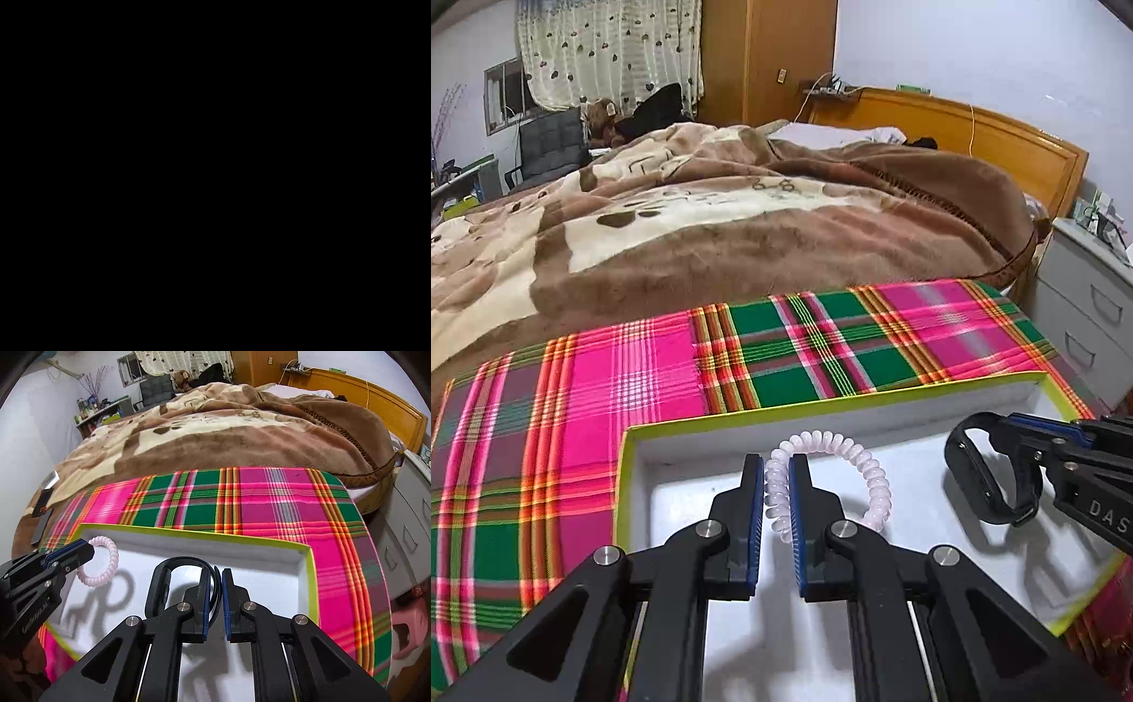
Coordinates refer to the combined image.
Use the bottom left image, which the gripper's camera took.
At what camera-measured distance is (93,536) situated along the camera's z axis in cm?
18.7

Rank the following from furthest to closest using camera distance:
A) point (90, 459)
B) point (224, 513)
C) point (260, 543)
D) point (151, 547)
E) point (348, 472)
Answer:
point (90, 459) > point (348, 472) > point (224, 513) > point (151, 547) > point (260, 543)

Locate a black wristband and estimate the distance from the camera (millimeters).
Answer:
(167, 567), 126 millimeters

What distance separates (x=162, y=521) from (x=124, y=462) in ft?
1.331

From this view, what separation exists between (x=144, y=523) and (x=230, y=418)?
24.17 inches

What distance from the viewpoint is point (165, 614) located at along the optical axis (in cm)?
7.0

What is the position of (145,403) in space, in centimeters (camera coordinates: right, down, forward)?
(-91.2, -171.5, 157.2)

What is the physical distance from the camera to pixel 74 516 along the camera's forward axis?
0.246m

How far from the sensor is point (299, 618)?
0.207 feet

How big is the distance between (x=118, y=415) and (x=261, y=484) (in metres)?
2.241

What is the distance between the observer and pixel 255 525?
0.598 ft

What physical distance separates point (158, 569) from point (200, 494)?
0.130m

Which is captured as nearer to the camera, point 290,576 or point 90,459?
point 290,576

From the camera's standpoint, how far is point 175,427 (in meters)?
0.550

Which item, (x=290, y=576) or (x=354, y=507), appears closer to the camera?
(x=290, y=576)

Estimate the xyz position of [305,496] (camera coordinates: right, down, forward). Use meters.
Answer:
(0.125, -0.050, 0.201)

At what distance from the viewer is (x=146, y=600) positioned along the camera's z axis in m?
0.109

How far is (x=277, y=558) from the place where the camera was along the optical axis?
141 mm
